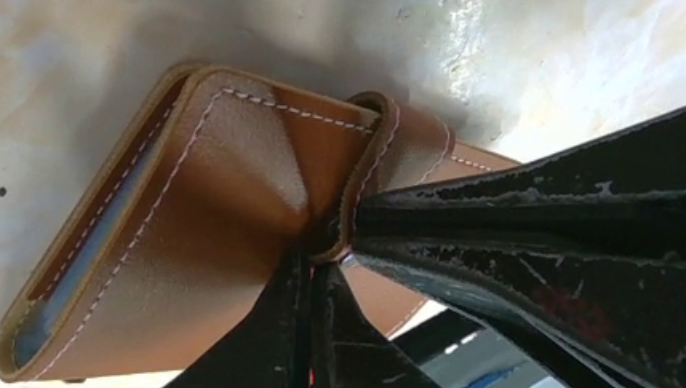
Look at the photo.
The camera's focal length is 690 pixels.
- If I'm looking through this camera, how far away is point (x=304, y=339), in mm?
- ~97 millimeters.
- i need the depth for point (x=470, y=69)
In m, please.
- ~0.155 meters.
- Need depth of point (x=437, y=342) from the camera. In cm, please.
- ~27.6 centimeters.
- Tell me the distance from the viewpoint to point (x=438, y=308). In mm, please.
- ~255 millimeters.
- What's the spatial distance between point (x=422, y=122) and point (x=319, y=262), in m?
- ~0.035 meters.
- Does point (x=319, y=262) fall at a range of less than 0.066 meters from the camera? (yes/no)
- No.
